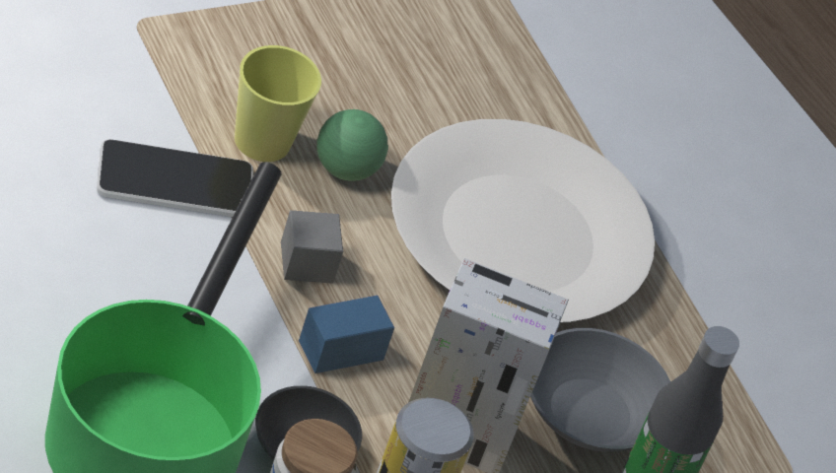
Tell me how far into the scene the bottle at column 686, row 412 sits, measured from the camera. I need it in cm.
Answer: About 253 cm
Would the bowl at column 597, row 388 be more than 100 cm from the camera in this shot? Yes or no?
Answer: Yes
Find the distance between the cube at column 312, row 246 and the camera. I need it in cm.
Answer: About 271 cm
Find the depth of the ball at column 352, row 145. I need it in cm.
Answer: About 279 cm
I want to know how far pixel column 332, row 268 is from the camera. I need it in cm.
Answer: About 273 cm
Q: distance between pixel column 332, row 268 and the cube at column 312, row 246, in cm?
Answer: About 3 cm
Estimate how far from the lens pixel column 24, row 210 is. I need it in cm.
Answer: About 272 cm
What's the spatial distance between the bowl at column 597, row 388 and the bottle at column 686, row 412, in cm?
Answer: About 21 cm
